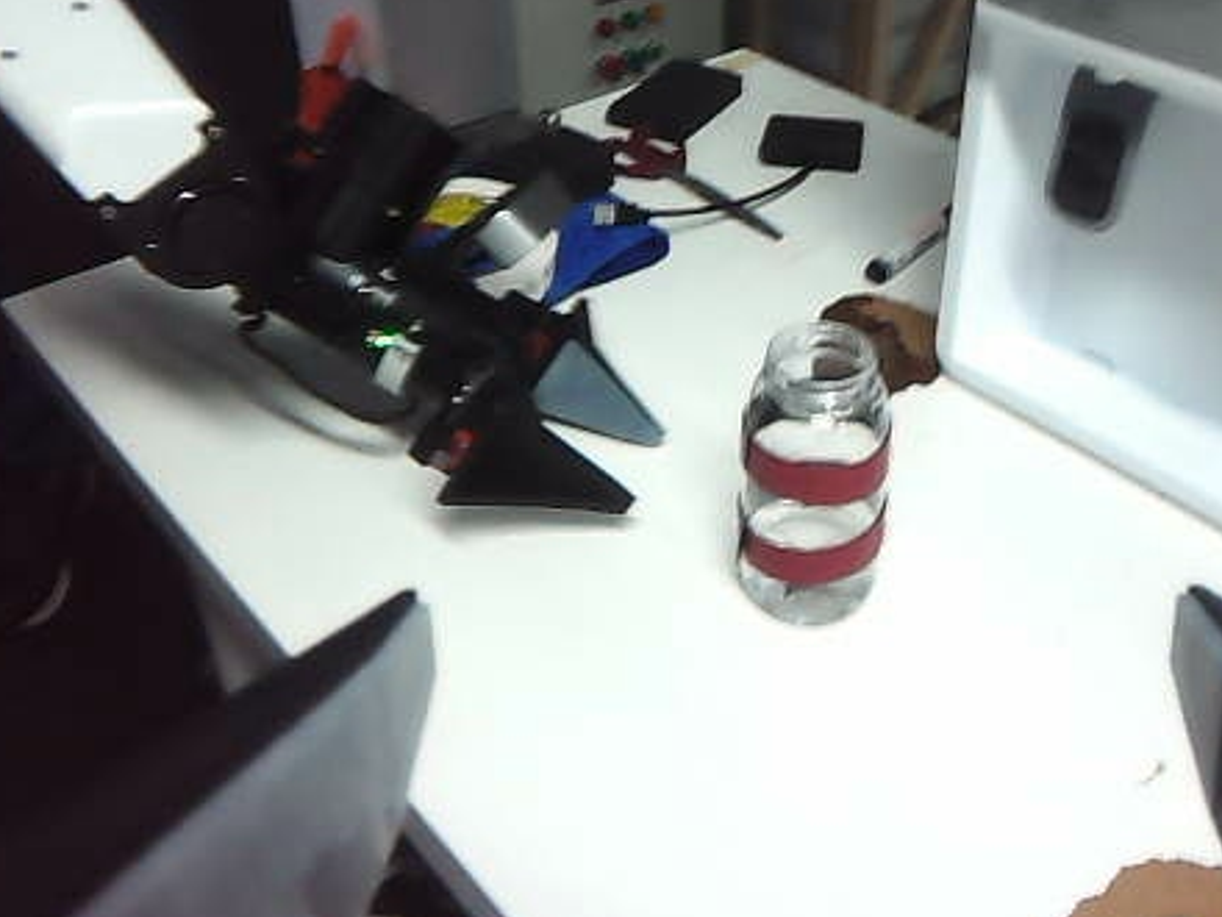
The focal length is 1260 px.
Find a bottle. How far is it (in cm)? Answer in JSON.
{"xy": [820, 404], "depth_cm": 50.9}
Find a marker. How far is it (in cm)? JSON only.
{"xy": [892, 262], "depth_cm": 80.7}
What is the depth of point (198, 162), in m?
0.567
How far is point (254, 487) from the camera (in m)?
0.625
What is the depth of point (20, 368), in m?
1.410
